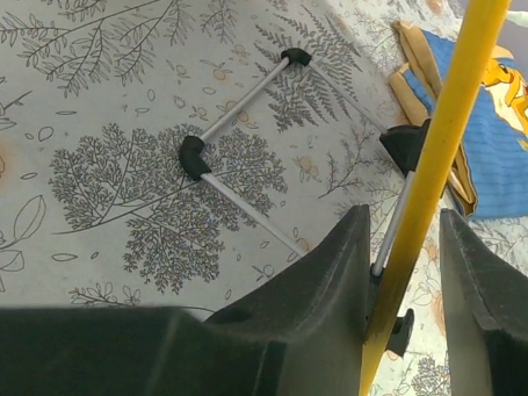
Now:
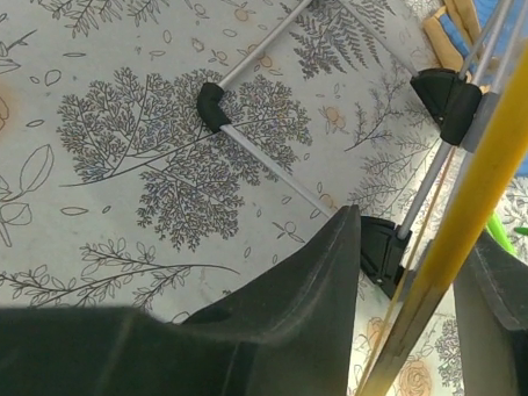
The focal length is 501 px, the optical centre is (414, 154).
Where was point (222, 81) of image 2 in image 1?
[202, 135]
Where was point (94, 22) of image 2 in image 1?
[84, 83]
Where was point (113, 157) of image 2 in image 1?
[101, 206]
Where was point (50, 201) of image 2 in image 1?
[42, 248]
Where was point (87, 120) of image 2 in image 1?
[77, 172]
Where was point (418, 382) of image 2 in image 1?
out of view
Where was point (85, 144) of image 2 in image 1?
[75, 194]
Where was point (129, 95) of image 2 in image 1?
[116, 149]
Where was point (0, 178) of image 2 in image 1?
out of view
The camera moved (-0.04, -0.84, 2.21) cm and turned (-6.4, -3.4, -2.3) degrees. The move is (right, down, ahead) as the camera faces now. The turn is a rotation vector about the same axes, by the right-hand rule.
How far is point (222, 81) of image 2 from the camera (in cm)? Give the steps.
In image 1: (202, 135)
Lens distortion: small
Without the rotation = (202, 135) rotated by (6.4, 3.4, 2.3) degrees = (236, 72)
Shift in x = 236 - 222 = 14 px
Pixels from centre = 236 - 414 = -178 px
Depth = (focal length * move right - pixels from centre * move ahead) / shift = (501 * (-0.04) - (-178) * 2.21) / 14 = (-20.04 - (-393.38)) / 14 = 373.34 / 14 = 26.7 cm
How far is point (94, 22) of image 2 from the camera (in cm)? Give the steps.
In image 1: (84, 83)
Lens distortion: small
Without the rotation = (84, 83) rotated by (6.4, 3.4, 2.3) degrees = (122, 16)
Shift in x = 122 - 94 = 28 px
Pixels from centre = 122 - 414 = -292 px
Depth = (focal length * move right - pixels from centre * move ahead) / shift = (501 * (-0.04) - (-292) * 2.21) / 28 = (-20.04 - (-645.32)) / 28 = 625.28 / 28 = 22.3 cm
